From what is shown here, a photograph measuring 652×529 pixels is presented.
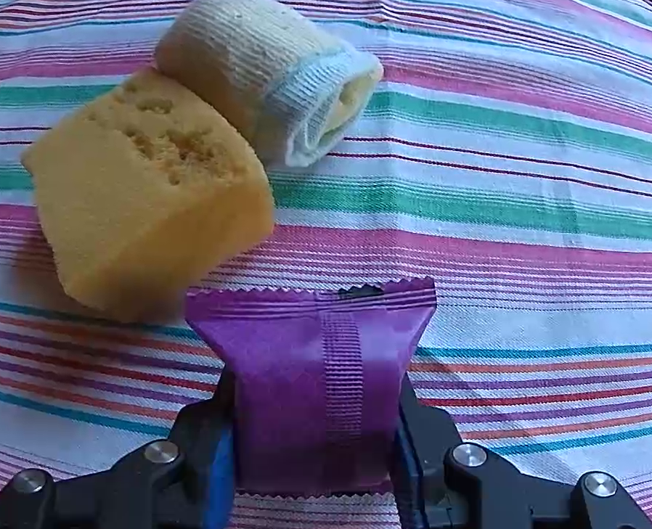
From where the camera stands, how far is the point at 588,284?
0.475ft

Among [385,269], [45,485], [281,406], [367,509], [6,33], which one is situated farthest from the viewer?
[6,33]

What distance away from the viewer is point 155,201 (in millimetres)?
107

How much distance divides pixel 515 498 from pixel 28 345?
14.2cm

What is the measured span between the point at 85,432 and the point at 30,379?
0.087ft

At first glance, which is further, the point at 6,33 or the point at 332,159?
the point at 6,33

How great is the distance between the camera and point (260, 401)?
9.0 cm

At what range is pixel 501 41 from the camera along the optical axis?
0.195 m

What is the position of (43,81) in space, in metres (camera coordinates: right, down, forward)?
(-0.133, -0.086, 0.166)

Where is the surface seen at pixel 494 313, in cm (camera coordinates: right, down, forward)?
(5.5, 1.6, 13.8)

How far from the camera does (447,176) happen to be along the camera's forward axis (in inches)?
6.24

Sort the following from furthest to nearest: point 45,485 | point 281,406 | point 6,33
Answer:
point 6,33, point 281,406, point 45,485

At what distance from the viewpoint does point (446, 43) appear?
0.189 metres

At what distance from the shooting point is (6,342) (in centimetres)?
12.0

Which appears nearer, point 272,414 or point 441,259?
point 272,414

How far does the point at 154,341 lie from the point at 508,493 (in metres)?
0.104

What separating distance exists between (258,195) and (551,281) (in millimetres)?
104

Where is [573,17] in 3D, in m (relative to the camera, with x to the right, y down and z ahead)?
(0.155, -0.151, 0.214)

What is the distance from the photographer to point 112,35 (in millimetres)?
181

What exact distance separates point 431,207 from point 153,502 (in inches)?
4.96

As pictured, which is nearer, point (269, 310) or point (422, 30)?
point (269, 310)

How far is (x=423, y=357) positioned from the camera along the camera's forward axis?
0.131m

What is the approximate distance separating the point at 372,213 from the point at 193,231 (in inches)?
2.47
